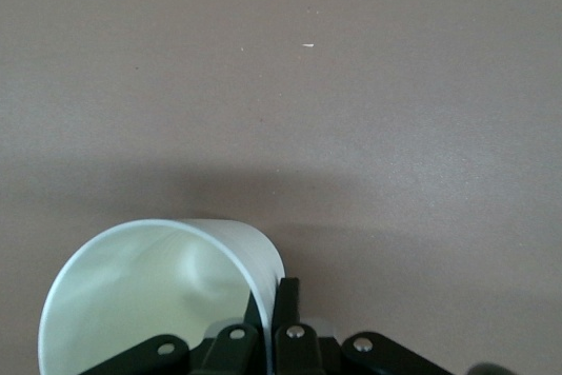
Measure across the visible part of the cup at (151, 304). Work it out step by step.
Actual size: about 7.9 cm
Endpoints: (46, 303), (273, 306)
Size in pixels = sqrt((273 - 46)^2 + (306 - 303)^2) = 227 px
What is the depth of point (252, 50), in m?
0.240
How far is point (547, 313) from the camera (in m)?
0.219
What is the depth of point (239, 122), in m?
0.238
